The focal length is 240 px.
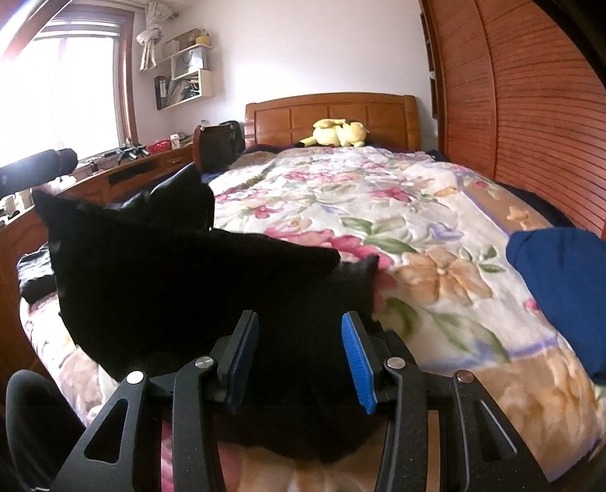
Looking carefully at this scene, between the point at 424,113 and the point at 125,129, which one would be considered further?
the point at 424,113

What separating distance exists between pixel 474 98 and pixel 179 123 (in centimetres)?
242.7

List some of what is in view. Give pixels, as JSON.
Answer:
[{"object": "bed", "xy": [438, 233]}, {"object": "black garment", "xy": [193, 279]}]

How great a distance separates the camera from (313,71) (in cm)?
166.4

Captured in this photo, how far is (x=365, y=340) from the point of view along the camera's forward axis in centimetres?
8.7

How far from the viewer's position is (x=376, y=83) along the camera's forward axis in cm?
163.4

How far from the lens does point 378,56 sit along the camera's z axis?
59.63 inches

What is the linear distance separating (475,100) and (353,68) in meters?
1.103

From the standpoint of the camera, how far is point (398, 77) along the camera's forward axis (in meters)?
1.570

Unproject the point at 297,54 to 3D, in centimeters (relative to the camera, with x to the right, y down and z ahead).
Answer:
(-4.1, -166.9, 160.6)

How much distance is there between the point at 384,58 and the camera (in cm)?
150.9

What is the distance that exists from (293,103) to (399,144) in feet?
3.098

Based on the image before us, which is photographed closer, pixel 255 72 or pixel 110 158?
pixel 110 158

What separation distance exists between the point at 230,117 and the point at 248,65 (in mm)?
540

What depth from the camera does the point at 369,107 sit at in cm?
168.3

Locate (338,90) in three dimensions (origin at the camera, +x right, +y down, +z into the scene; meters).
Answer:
(0.300, -1.318, 1.711)

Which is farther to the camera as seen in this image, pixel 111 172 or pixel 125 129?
pixel 125 129

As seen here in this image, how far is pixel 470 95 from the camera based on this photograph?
96.6cm
